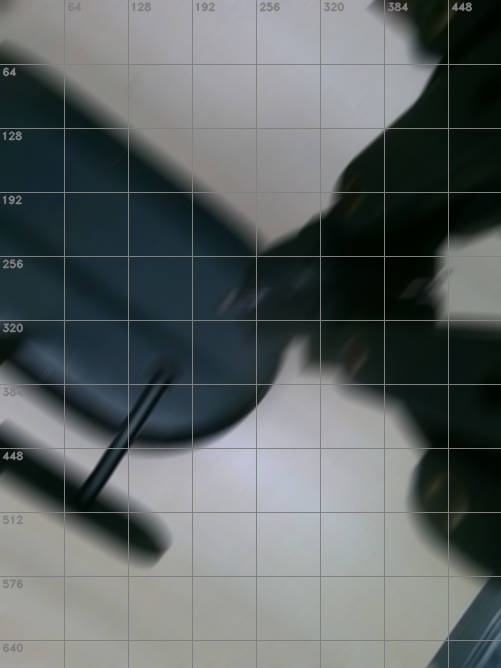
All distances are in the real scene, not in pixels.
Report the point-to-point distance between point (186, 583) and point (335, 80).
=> 35.5 centimeters
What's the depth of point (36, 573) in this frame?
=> 29.0 centimeters
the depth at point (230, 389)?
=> 30.2 centimeters
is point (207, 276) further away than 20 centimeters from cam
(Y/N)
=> Y
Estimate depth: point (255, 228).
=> 30.5 centimeters
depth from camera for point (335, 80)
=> 31.1 centimeters
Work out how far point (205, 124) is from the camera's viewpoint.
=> 30.2 centimeters
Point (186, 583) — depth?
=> 30.0 centimeters
